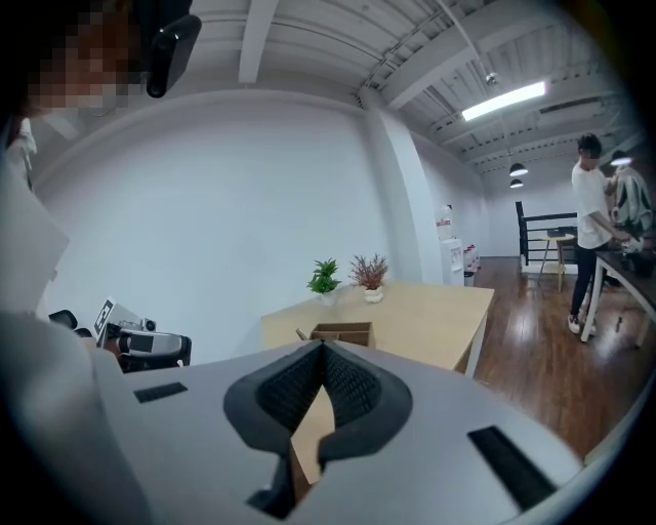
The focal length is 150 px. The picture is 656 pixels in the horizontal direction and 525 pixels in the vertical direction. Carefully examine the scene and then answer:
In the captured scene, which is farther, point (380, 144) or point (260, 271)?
point (380, 144)

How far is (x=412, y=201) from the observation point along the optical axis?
133.4 centimetres

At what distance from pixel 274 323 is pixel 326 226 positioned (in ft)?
2.611

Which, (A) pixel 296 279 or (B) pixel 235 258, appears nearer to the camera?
(B) pixel 235 258

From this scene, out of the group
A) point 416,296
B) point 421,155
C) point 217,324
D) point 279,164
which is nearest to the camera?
point 416,296

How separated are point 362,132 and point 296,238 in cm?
143.1

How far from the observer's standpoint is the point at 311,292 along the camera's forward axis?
114.5 cm

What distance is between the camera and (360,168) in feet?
4.466

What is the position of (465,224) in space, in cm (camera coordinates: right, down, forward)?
(284.0, -80.2, 247.9)

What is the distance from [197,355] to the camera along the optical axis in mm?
783

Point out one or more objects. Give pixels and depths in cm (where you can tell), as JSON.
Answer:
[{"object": "box", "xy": [343, 333], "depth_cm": 43.0}, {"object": "person", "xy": [592, 231]}, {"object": "table", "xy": [431, 318], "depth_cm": 53.1}]

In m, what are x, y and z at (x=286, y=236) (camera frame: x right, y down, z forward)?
(-0.282, -0.191, 1.064)

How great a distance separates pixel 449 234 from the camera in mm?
1661

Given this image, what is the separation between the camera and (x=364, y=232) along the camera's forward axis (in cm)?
136.6

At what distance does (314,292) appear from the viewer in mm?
1154

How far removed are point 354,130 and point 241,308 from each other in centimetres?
195.5

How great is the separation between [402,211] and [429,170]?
1.383 metres

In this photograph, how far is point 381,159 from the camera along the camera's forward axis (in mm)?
1395
